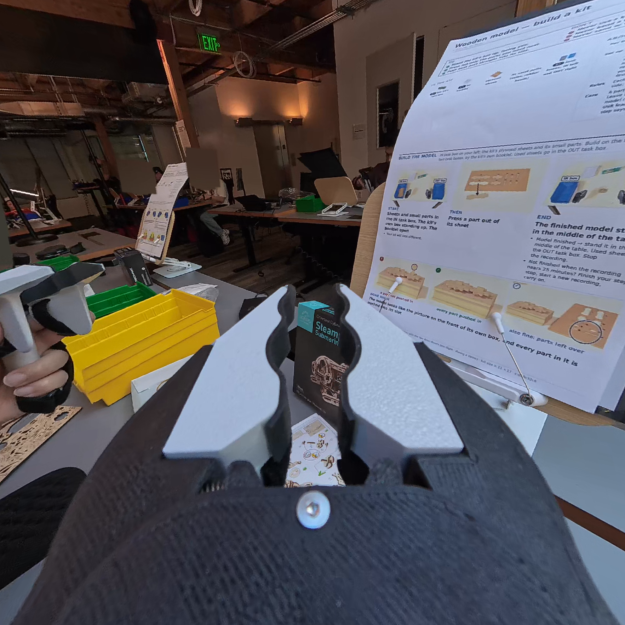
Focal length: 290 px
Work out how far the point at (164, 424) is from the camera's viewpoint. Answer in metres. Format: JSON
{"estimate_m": 0.07}

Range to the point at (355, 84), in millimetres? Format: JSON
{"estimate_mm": 4450}

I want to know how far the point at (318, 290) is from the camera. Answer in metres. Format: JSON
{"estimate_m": 2.73}

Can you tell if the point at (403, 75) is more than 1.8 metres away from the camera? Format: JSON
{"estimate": true}

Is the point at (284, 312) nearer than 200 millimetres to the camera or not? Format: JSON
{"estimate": true}

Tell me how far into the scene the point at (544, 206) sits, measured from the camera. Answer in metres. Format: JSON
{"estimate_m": 0.28}

